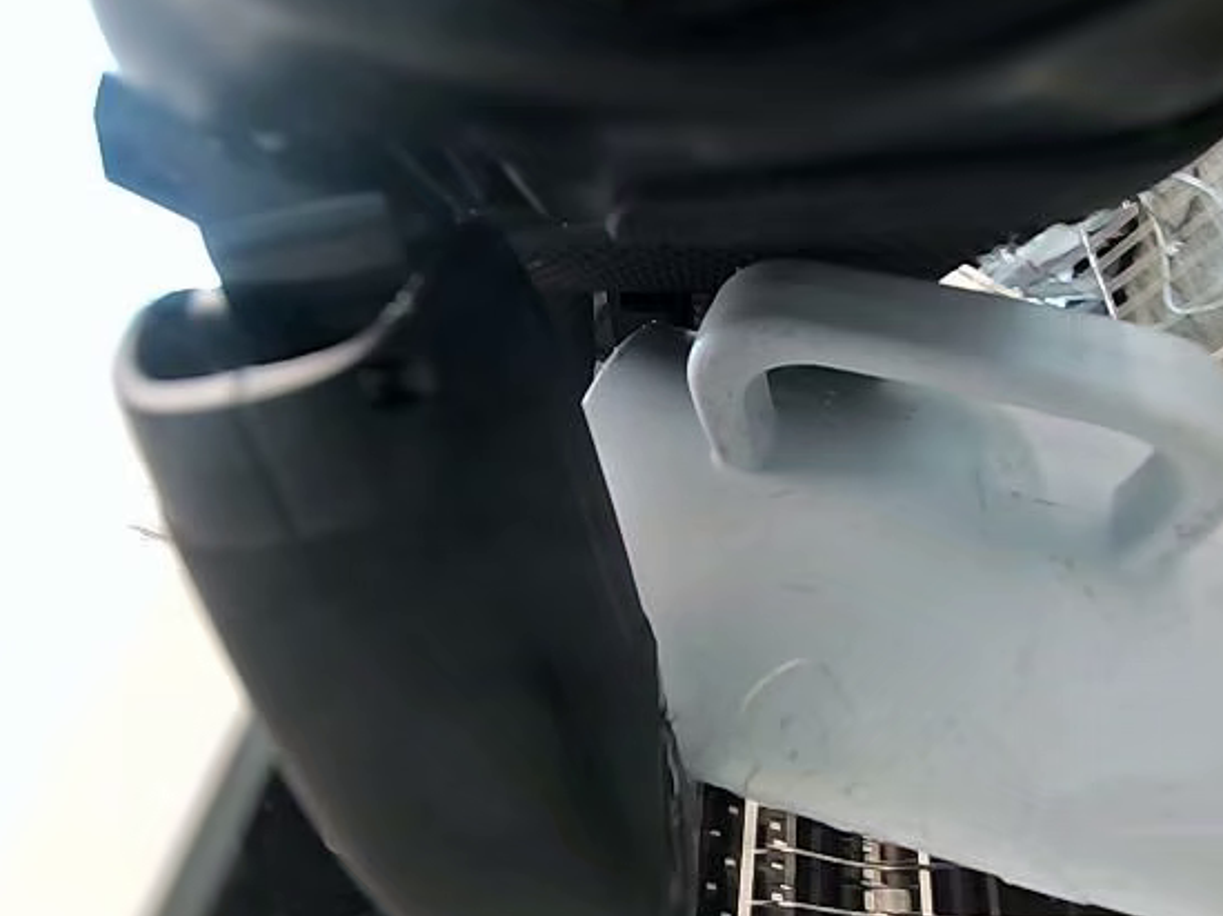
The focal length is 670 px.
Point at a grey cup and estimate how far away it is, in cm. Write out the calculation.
Location: (981, 685)
Opposite edges: (933, 855), (1077, 311)
Size in the image = sqrt((1077 - 933)^2 + (855 - 311)^2) = 563 px
Real size: about 6.6 cm
Depth = focal length * real size / size in the image = 670 * 6.6 / 563 = 7.9 cm
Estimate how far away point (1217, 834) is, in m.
0.081
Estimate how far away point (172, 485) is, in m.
0.050
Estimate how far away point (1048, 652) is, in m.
0.084
